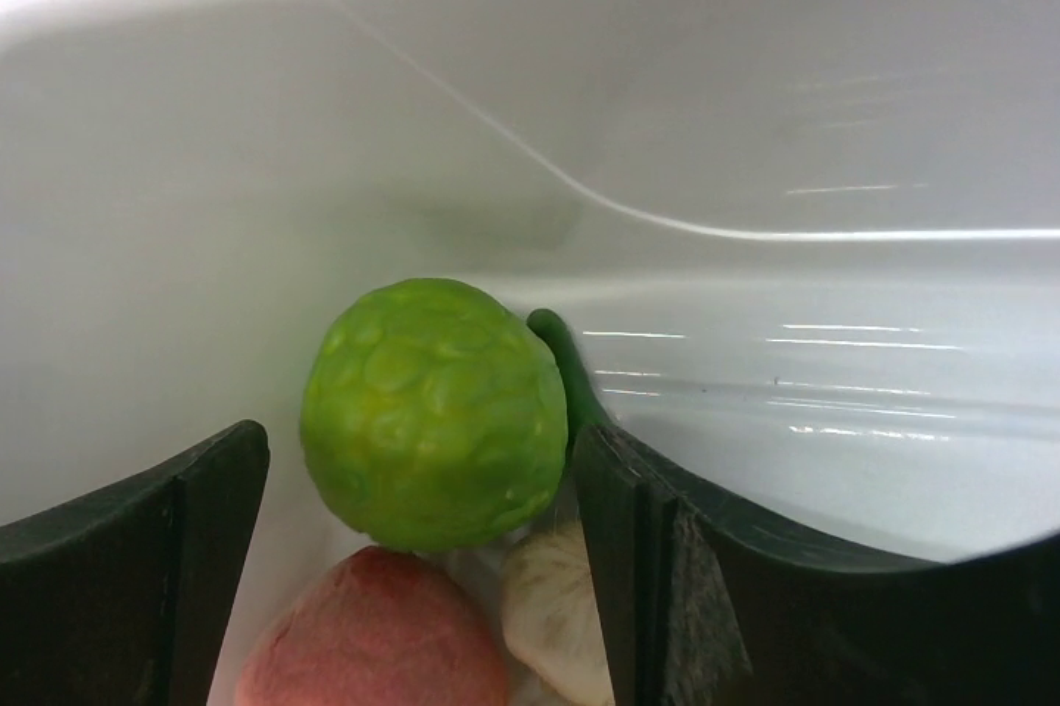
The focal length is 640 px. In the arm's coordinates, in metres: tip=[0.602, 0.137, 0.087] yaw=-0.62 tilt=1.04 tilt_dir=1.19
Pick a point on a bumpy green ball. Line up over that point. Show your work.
Bumpy green ball: pixel (433, 412)
Where the gripper would land: (418, 433)
Offset right in the picture ≈ 0.005 m
Offset up in the picture ≈ 0.005 m
Picture right, in the arm's axes = (cos(yaw), sin(yaw)) = (cos(-0.62), sin(-0.62)) = (0.814, -0.581)
Picture up, in the arm's axes = (-sin(yaw), cos(yaw)) = (0.581, 0.814)
Move = offset right · picture right + offset up · picture up = 0.005 · (0.814, -0.581) + 0.005 · (0.581, 0.814) = (0.007, 0.001) m
Goal = tip + move = (0.602, 0.137) + (0.007, 0.001) = (0.609, 0.138) m
Length of the move = √(0.007² + 0.001²) = 0.007 m
Lined up already (within 0.02 m)? 0.007 < 0.02, so yes
